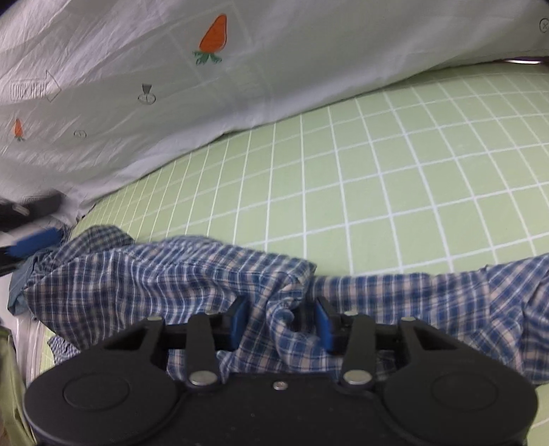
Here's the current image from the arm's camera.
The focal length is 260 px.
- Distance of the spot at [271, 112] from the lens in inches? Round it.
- roughly 13 in
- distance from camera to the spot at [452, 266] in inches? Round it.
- roughly 6 in
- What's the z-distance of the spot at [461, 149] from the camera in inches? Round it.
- roughly 8 in
